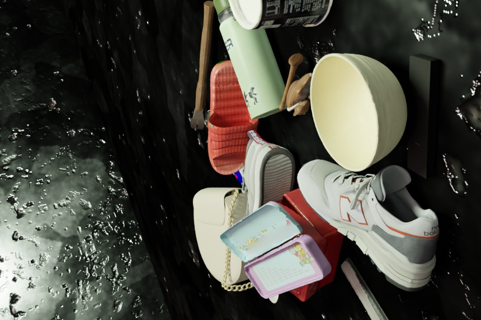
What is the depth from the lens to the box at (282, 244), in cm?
88.3
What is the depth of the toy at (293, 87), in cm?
82.2
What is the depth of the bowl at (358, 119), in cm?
65.0
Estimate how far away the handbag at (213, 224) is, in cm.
114.1
